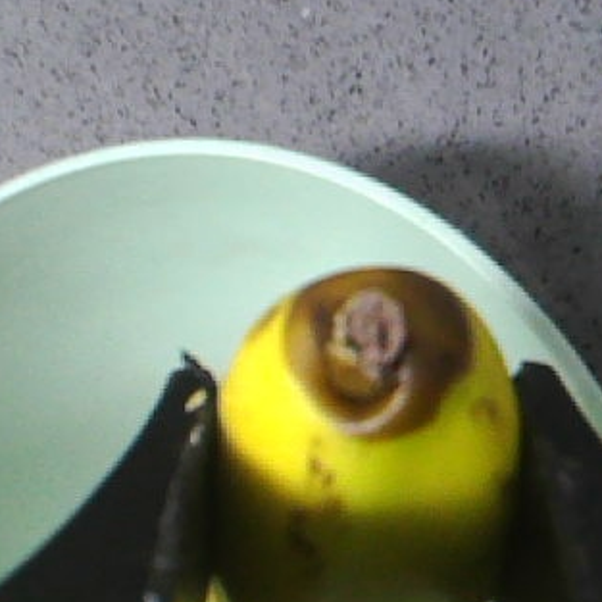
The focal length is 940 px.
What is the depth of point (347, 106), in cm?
29.4
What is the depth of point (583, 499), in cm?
8.0
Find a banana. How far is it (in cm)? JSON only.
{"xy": [366, 479], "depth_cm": 8.5}
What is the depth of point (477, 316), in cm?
9.6
